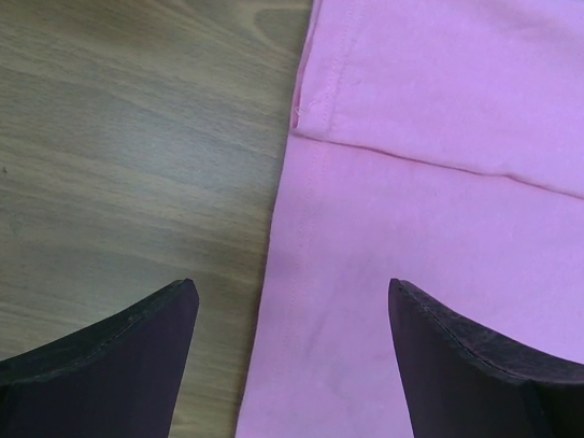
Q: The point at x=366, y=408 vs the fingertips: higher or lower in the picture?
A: Lower
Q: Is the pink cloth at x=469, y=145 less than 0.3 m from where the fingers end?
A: Yep
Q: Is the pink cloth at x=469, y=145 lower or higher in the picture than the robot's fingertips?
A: Higher
